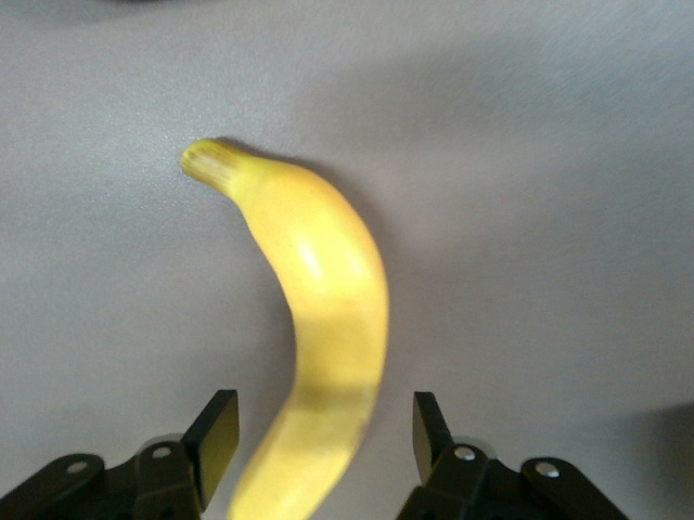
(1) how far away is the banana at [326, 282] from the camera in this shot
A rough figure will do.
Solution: 6 inches
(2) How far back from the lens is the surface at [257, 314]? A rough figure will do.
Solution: 8 inches
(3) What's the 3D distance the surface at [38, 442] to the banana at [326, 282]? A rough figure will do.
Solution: 8 inches
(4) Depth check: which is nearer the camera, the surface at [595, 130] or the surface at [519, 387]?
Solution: the surface at [595, 130]
